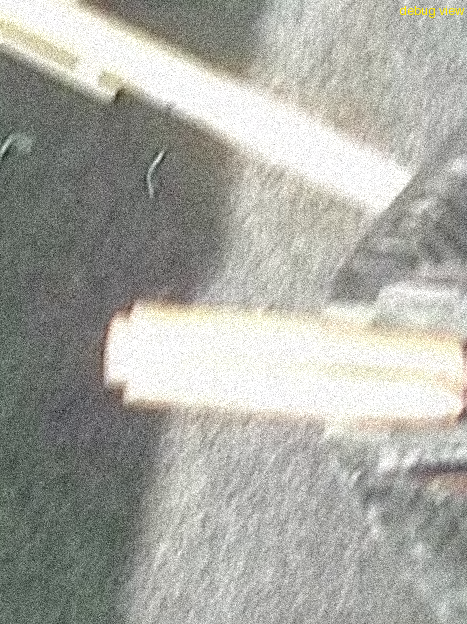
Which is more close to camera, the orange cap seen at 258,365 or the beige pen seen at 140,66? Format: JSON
{"answer": "orange cap"}
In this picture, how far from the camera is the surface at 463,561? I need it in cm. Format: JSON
{"answer_cm": 10.8}
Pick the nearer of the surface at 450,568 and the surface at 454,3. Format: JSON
{"answer": "surface at 450,568"}
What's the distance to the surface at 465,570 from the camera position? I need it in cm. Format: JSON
{"answer_cm": 10.7}
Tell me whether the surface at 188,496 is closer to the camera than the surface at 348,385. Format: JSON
{"answer": false}
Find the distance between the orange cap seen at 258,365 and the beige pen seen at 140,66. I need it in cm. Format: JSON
{"answer_cm": 10.4}
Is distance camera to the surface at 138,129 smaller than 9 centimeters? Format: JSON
{"answer": false}
